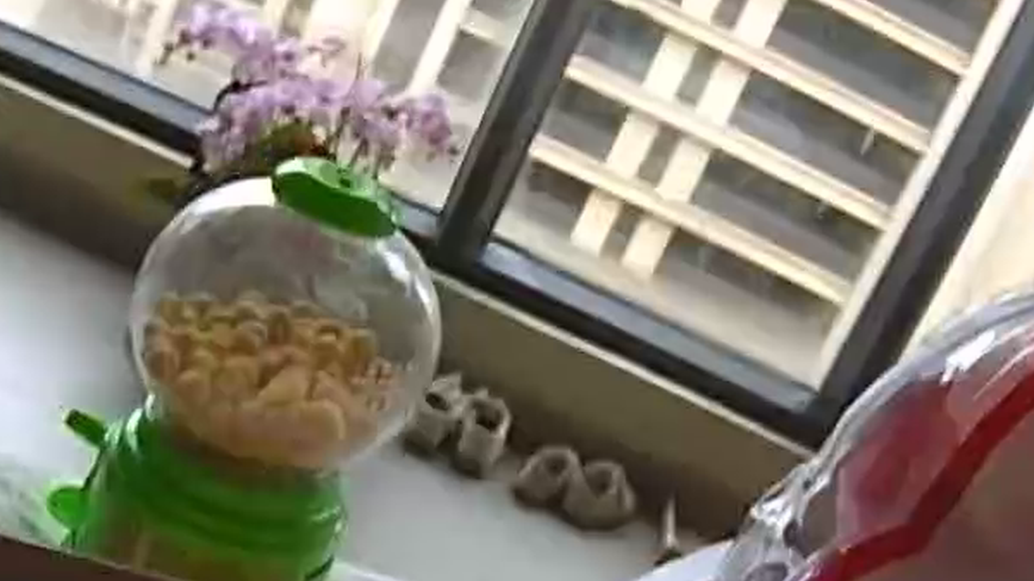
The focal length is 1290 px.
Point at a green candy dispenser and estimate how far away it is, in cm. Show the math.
Location: (288, 306)
Edge pixels: (132, 321), (384, 440)
Size in the image = √((384 − 132)² + (440 − 321)²) = 279 px
Real size ≈ 7.5 cm
Depth = focal length × real size / size in the image = 1290 × 7.5 / 279 = 34.7 cm
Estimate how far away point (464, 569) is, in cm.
165.6
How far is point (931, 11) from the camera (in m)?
1.867
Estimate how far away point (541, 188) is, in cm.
203.5
